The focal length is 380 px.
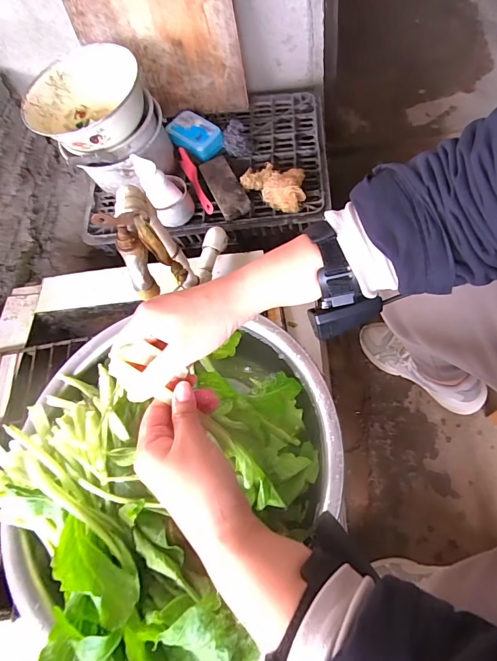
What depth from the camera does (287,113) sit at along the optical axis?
31.81 inches

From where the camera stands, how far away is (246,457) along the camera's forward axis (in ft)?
1.263

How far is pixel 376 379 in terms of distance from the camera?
2.677 feet

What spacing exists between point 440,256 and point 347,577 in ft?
0.794

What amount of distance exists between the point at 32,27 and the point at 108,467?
896mm

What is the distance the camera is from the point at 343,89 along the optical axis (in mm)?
1172

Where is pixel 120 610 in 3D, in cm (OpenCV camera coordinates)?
(-10.5, 23.9, 36.9)

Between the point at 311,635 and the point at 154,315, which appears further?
the point at 154,315

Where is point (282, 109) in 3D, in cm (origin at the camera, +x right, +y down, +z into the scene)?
(8.3, -51.0, 81.3)

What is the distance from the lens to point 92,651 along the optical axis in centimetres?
35.8

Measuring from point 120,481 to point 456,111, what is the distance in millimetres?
1320

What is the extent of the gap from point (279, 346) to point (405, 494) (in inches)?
18.28

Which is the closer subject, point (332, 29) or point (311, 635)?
point (311, 635)

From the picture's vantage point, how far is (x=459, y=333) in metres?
0.379

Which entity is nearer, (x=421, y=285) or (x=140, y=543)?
(x=421, y=285)

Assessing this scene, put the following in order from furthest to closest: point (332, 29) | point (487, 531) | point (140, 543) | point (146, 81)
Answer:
point (332, 29), point (146, 81), point (487, 531), point (140, 543)

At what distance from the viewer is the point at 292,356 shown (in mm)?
468

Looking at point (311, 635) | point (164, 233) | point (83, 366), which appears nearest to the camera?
point (311, 635)

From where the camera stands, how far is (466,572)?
1.099 ft

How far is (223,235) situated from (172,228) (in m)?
0.121

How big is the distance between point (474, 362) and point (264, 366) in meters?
0.267

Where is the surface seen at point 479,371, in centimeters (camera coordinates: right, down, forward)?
(26.7, 4.5, 40.2)

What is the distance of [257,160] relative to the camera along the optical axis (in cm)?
76.7
